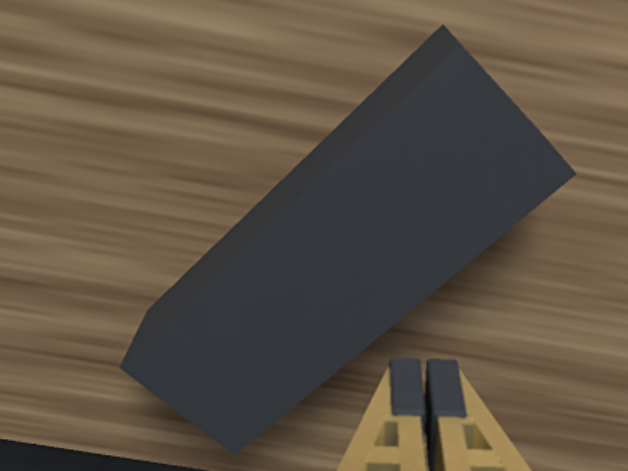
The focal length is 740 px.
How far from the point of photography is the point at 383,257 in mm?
213

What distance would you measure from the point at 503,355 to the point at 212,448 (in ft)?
0.387

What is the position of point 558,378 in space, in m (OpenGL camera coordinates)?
(0.090, -0.053, -0.270)

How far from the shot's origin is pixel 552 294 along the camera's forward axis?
256 mm

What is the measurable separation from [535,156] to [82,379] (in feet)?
0.600

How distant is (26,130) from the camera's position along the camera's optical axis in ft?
0.786

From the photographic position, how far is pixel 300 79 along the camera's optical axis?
22.9 cm

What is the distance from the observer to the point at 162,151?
24.1 centimetres

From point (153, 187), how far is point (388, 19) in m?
0.093

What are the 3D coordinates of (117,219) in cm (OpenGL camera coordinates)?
(-6.6, 0.5, -25.1)

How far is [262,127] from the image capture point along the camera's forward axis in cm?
23.6

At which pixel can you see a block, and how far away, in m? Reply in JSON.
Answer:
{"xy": [346, 245], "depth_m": 0.211}

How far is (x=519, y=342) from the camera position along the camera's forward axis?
0.867ft

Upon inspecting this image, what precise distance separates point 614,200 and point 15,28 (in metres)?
0.196

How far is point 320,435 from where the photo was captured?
0.285m
